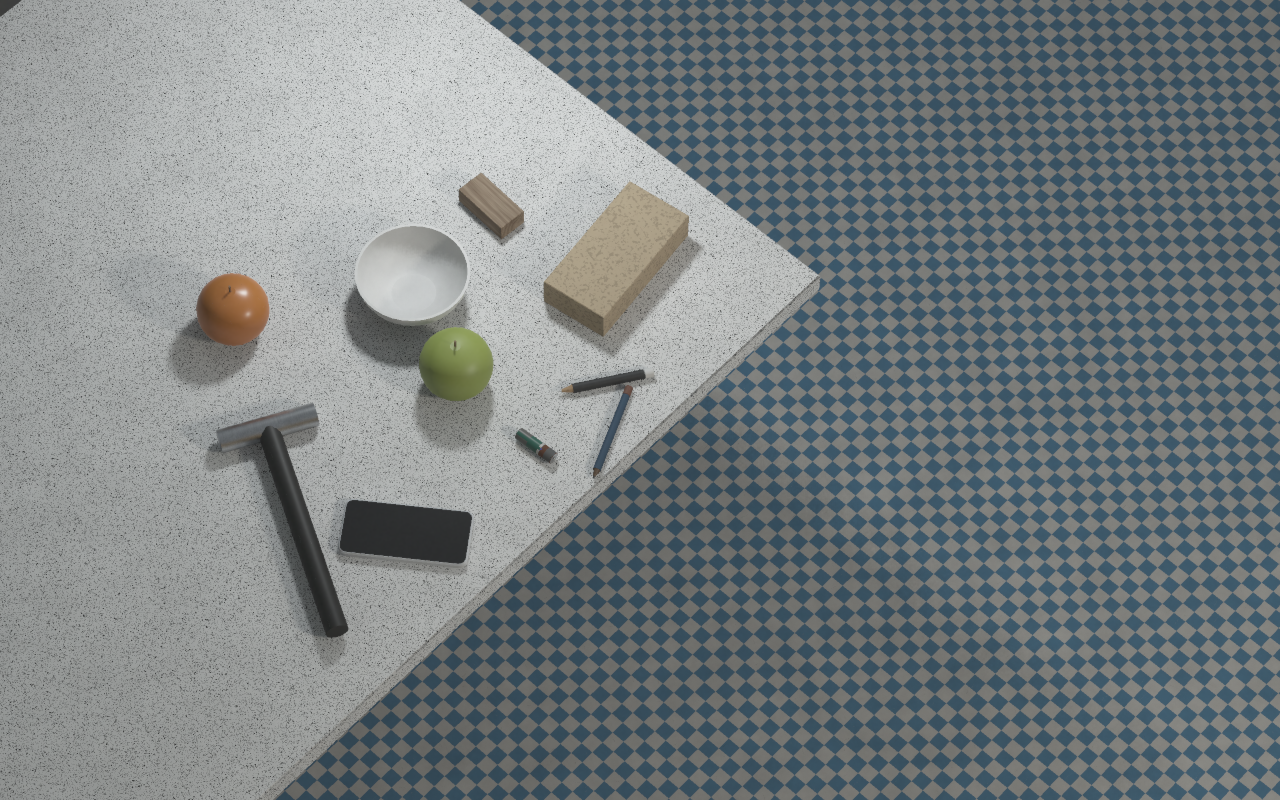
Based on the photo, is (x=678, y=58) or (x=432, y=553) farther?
(x=678, y=58)

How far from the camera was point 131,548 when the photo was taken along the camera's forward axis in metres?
3.81

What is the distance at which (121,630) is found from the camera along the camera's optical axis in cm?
375.8

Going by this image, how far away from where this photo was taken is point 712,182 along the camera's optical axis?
4.87 meters

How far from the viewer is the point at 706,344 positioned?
3955mm

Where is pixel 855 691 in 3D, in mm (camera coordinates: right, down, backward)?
(272, 368, -4473)

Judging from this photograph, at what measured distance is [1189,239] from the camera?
4834 millimetres

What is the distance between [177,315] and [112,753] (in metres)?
0.54

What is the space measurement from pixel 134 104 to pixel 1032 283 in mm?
1324

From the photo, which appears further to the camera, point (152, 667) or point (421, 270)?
point (421, 270)

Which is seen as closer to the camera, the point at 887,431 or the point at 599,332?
the point at 599,332

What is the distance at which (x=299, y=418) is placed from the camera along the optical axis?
3.87m

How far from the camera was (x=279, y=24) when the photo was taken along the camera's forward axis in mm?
4170

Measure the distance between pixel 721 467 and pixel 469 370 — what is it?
2.764 feet

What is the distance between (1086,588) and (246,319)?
4.106 feet

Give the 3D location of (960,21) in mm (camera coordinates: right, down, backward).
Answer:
(454, -536, -5016)

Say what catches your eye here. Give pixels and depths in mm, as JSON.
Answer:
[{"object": "bowl", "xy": [412, 274], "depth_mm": 3990}, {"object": "block", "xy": [491, 205], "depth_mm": 4017}]

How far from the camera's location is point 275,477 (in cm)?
383.4
